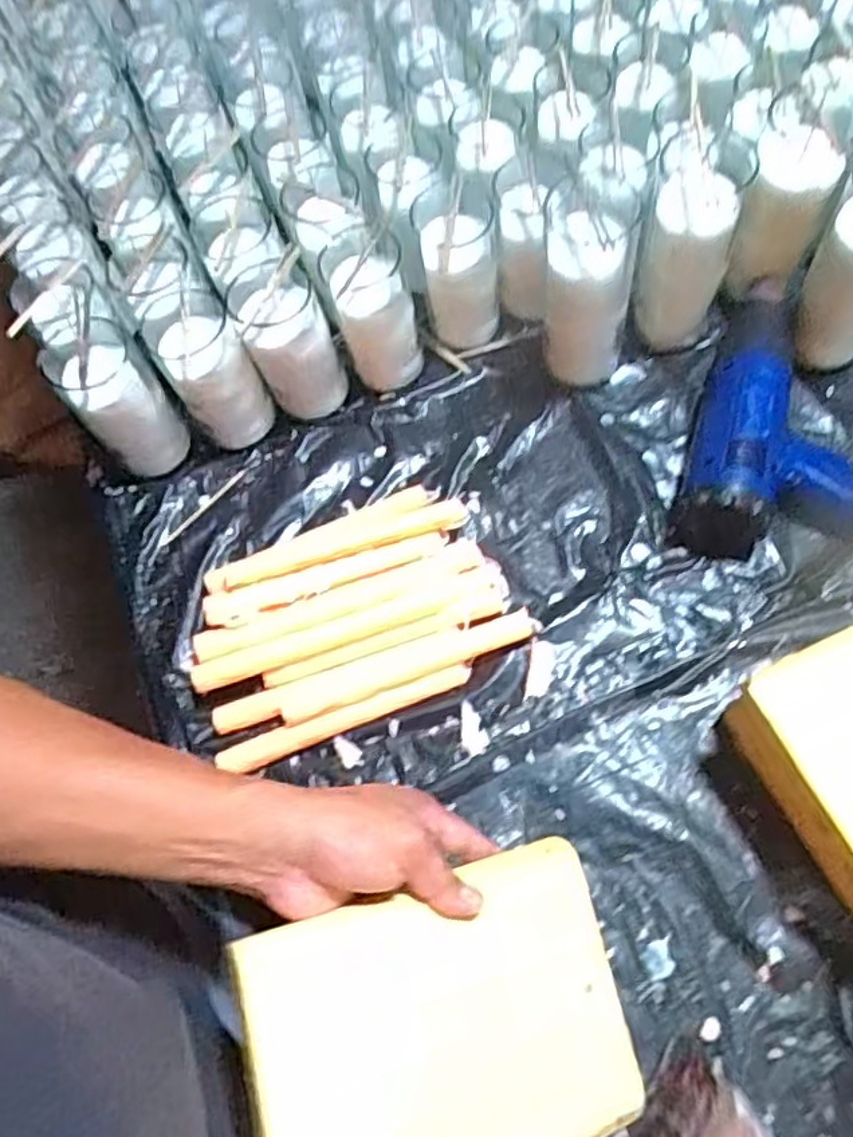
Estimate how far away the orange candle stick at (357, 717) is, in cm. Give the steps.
Endpoints: (220, 769), (469, 666)
True size ~ 20.3 cm
Size in the image = sqrt((469 - 220)**2 + (769 - 666)**2) = 269 px
Focal length ~ 760 px
Depth = focal length * true size / size in the image = 760 * 20.3 / 269 = 57.4 cm
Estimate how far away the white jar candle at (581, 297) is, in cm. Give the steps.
Endpoints: (589, 209), (582, 387)
True size ~ 15.1 cm
Size in the image = sqrt((589 - 582)**2 + (387 - 209)**2) = 178 px
Depth = focal length * true size / size in the image = 760 * 15.1 / 178 = 64.5 cm
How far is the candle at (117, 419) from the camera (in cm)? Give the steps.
Endpoints: (87, 349), (171, 472)
True size ~ 12.4 cm
Size in the image = sqrt((171 - 87)**2 + (472 - 349)**2) = 149 px
Depth = focal length * true size / size in the image = 760 * 12.4 / 149 = 63.2 cm
